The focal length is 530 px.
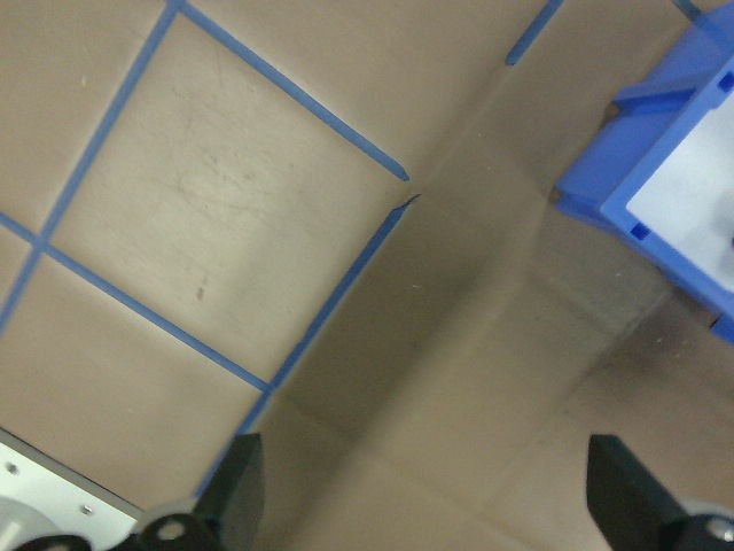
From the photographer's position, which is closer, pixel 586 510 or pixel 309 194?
pixel 309 194

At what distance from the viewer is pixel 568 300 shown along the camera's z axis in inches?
18.85

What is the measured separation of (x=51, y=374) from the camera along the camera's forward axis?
1.641ft

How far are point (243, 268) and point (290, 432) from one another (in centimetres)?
16.7

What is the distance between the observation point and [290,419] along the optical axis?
50.9 cm

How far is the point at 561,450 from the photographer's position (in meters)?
0.515

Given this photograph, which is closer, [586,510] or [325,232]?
[325,232]

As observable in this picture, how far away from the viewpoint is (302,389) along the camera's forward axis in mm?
502

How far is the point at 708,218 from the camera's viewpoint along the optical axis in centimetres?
45.3

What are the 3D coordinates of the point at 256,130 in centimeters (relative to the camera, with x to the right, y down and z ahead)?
(-9.7, -12.2, 44.5)

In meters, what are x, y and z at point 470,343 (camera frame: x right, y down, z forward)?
(0.091, 0.062, 0.489)

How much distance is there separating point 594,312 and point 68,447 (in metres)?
0.518

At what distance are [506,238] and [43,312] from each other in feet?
1.394

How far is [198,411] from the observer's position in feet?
1.666

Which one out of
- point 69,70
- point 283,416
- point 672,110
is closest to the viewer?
point 672,110

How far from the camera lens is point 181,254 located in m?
0.471

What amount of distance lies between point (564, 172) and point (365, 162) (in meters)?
0.170

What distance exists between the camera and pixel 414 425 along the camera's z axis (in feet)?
1.673

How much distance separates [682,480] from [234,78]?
561 millimetres

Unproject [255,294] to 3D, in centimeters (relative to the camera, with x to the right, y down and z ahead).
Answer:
(-10.6, 1.7, 48.0)

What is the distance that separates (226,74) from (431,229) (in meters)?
0.214

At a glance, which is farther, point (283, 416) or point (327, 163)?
point (283, 416)

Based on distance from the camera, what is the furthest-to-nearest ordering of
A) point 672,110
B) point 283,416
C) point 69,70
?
1. point 283,416
2. point 69,70
3. point 672,110
